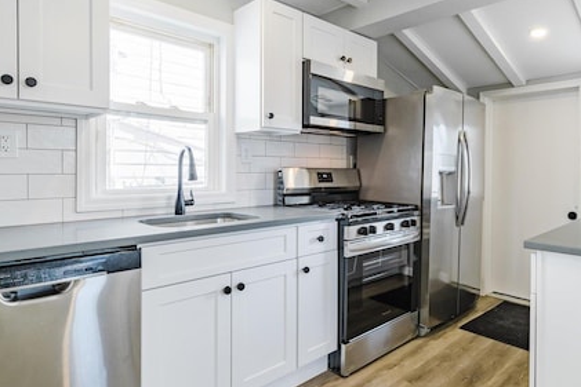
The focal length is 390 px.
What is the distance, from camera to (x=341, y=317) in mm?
2409

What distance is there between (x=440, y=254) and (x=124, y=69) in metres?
2.52

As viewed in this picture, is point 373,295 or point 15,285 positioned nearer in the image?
point 15,285

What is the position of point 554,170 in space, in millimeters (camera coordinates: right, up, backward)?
(2485, 221, -3393)

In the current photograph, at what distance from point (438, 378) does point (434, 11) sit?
235 centimetres

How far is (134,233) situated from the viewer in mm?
1710

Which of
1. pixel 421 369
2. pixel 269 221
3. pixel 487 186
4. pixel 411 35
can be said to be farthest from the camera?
pixel 487 186

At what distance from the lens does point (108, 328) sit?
1583mm

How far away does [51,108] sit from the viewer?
1.80 meters

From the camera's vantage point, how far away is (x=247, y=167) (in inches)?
107

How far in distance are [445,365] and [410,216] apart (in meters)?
0.99

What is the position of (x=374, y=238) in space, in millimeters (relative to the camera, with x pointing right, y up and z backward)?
(562, -294, -2507)

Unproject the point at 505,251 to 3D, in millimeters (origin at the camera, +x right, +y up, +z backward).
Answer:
(2209, -589, -3774)

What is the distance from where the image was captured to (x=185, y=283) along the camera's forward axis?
1784mm

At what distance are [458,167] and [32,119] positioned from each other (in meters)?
2.79

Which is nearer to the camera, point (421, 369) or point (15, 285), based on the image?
point (15, 285)

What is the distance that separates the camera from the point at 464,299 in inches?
127

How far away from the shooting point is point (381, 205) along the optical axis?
2.83m

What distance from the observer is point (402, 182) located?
292 centimetres

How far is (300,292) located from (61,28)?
1.70 metres

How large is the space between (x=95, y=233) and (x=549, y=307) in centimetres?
188

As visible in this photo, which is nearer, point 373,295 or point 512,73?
point 373,295

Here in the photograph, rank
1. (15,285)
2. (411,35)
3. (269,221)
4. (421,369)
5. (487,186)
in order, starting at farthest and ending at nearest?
(487,186), (411,35), (421,369), (269,221), (15,285)
